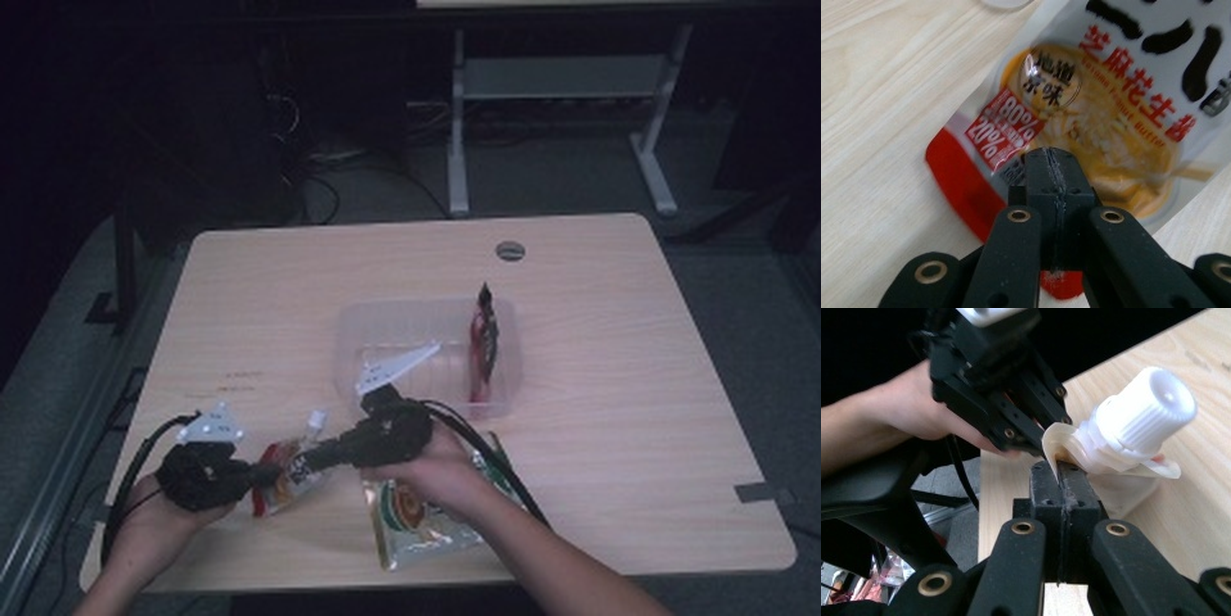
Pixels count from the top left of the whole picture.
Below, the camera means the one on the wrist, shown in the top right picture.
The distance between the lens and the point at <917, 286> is 5.2 centimeters.
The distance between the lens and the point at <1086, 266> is 7.6 centimeters.
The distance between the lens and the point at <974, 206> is 12.7 centimeters.
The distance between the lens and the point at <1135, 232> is 6.5 centimeters.
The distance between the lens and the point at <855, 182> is 13.2 centimeters.
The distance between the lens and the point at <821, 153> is 13.4 centimeters.
